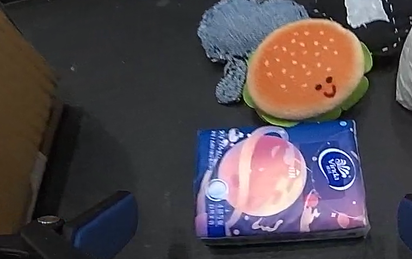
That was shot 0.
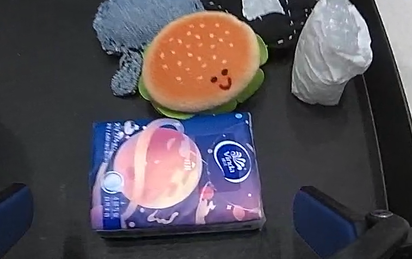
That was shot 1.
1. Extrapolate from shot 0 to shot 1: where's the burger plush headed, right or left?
left
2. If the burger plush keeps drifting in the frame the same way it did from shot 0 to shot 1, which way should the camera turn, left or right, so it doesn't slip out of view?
left
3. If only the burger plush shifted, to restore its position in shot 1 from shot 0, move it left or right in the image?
left
